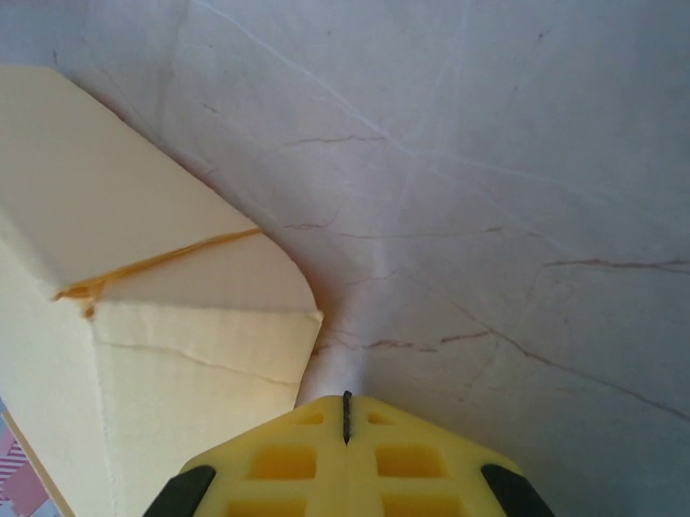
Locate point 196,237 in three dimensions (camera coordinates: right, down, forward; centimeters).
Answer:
(-2.8, -0.4, 8.4)

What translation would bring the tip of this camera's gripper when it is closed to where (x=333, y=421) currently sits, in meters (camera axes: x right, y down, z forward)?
(-0.003, -0.006, -0.016)

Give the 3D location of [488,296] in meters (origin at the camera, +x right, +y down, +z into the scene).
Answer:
(0.024, 0.006, 0.067)

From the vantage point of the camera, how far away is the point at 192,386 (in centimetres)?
8.5

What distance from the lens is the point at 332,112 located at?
0.075 meters

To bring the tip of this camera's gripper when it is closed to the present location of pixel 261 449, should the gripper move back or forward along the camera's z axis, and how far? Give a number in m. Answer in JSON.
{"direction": "back", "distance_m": 0.024}

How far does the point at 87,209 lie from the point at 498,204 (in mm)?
74

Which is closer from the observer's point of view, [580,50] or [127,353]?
[580,50]

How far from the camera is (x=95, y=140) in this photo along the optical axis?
0.340 ft

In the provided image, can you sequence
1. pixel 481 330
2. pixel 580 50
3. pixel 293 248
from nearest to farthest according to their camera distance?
1. pixel 580 50
2. pixel 481 330
3. pixel 293 248

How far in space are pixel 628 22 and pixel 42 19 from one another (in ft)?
0.534

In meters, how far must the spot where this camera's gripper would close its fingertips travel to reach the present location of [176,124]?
0.083

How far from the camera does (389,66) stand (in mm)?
65

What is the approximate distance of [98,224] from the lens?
0.078 metres

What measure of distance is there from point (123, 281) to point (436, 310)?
5.4 cm

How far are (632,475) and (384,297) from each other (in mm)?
47

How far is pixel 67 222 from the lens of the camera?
7.7 centimetres

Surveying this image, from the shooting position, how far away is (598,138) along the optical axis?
0.167 ft

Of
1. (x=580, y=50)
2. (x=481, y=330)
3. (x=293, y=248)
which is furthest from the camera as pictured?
(x=293, y=248)

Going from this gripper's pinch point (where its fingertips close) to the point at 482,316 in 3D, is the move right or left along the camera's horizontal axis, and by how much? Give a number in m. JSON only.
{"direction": "right", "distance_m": 0.022}

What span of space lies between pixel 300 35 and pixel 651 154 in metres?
0.057

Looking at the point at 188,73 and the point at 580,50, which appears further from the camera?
the point at 188,73

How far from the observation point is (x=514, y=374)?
6.9cm

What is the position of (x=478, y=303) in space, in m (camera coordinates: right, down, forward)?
(0.023, 0.007, 0.069)

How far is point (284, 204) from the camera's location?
9.1 cm

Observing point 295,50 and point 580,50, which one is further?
point 295,50
